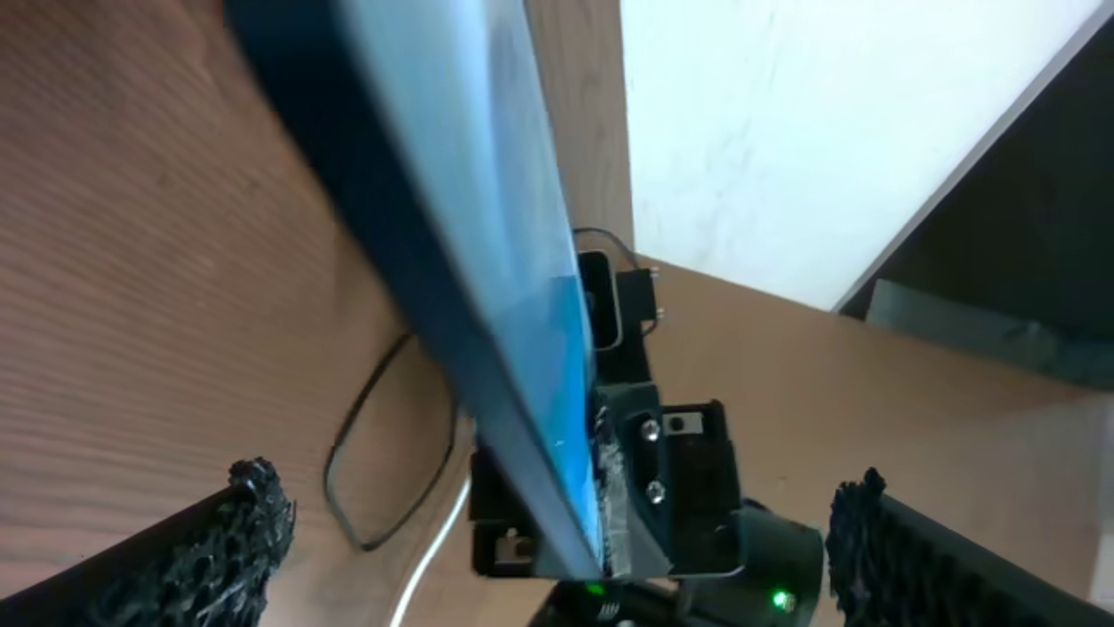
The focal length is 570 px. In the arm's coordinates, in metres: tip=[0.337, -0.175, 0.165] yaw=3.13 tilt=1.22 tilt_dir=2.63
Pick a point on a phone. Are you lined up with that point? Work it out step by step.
Phone: pixel (462, 246)
Going straight down, the gripper lands at: (536, 506)
Offset right in the image ~ 0.005 m (measured in the arm's xy plane; from this camera angle, the point appears left of the landing spot)
Offset up in the image ~ 0.054 m
Image right, in the arm's axes = (cos(yaw), sin(yaw)) = (cos(3.13), sin(3.13)) = (-1.000, 0.012)
Image up, in the arm's axes = (-sin(yaw), cos(yaw)) = (-0.012, -1.000)
Move = offset right * image right + offset up * image up = 0.005 * (-1.000, 0.012) + 0.054 * (-0.012, -1.000) = (-0.006, -0.054) m
Goal = tip + move = (0.337, -0.175) + (-0.006, -0.054) = (0.331, -0.229) m
Distance to move = sqrt((-0.006)**2 + (-0.054)**2) = 0.054 m
Lined up (within 0.02 m)? 0.054 >= 0.02, so no
